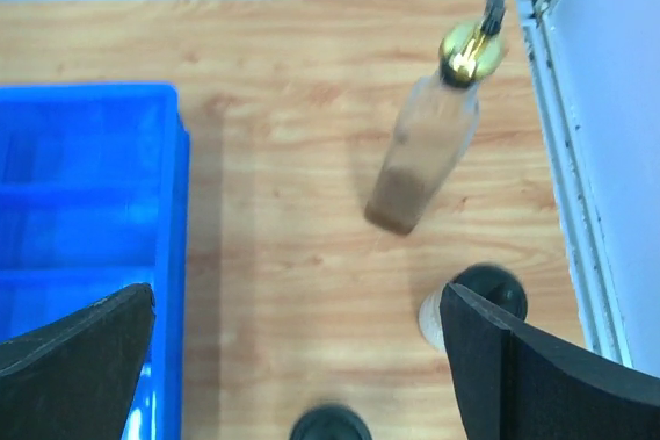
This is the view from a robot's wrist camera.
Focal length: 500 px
Prompt: How far must I push the gripper forward so the fingertips line up with the blue plastic tray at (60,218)? Use centimetres. A rough figure will do. Number only.
Response: 25

Prompt: Fingertips to the yellow-capped bottle: how far? Use centimetres. A rough figure will do. Number only.
Response: 21

Prompt: Left or right of the gripper: the blue plastic tray?
Response: left

